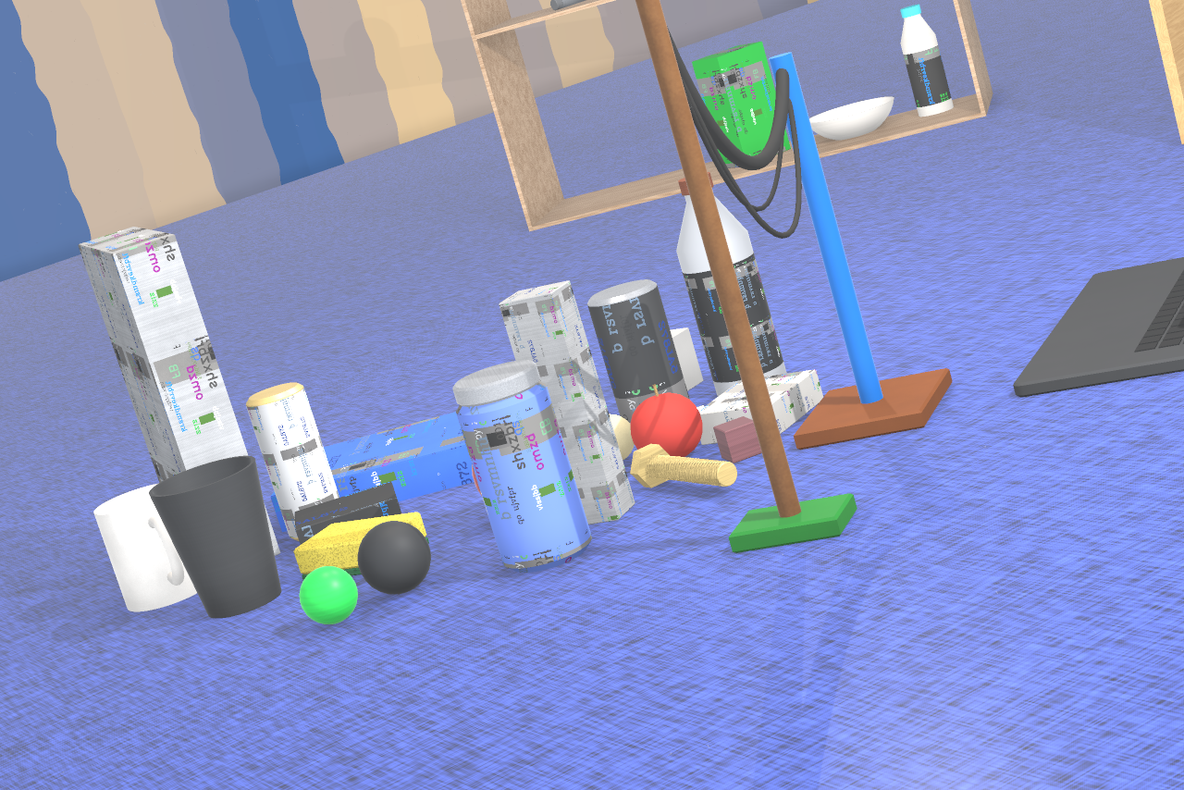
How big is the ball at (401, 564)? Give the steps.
True span ≈ 5.6 cm
Edge pixels: (368, 531), (420, 583)
Apparent span = √((420 − 368)² + (583 − 531)²) = 74 px
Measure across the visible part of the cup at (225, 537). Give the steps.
True span ≈ 7.5 cm
Edge pixels: (179, 555), (267, 522)
Apparent span = √((267 − 179)² + (555 − 522)²) = 94 px
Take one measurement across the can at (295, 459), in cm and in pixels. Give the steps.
True span ≈ 11.0 cm
Edge pixels: (272, 388), (311, 506)
Apparent span = √((311 − 272)² + (506 − 388)²) = 124 px
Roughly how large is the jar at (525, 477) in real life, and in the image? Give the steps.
True span ≈ 15.8 cm
Edge pixels: (491, 366), (553, 567)
Apparent span = √((553 − 491)² + (567 − 366)²) = 210 px
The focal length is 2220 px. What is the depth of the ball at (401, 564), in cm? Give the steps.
Distance = focal length × true span ÷ apparent span = 2220 × 5.6 ÷ 74 = 168.0 cm
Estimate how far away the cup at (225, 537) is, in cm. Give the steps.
Distance = focal length × true span ÷ apparent span = 2220 × 7.5 ÷ 94 = 177.1 cm
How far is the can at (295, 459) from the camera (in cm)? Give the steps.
Distance = focal length × true span ÷ apparent span = 2220 × 11.0 ÷ 124 = 196.9 cm
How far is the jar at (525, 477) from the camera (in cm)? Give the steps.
Distance = focal length × true span ÷ apparent span = 2220 × 15.8 ÷ 210 = 167.0 cm
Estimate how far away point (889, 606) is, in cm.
138.6
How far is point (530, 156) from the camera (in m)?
3.534
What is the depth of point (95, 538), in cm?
222.3
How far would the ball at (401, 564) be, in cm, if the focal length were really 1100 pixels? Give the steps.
Distance = focal length × true span ÷ apparent span = 1100 × 5.6 ÷ 74 = 83.2 cm
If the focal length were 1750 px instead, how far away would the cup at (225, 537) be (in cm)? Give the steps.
Distance = focal length × true span ÷ apparent span = 1750 × 7.5 ÷ 94 = 139.6 cm
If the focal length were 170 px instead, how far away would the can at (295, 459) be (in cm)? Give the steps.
Distance = focal length × true span ÷ apparent span = 170 × 11.0 ÷ 124 = 15.1 cm
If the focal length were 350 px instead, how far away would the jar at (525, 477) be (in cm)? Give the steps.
Distance = focal length × true span ÷ apparent span = 350 × 15.8 ÷ 210 = 26.3 cm
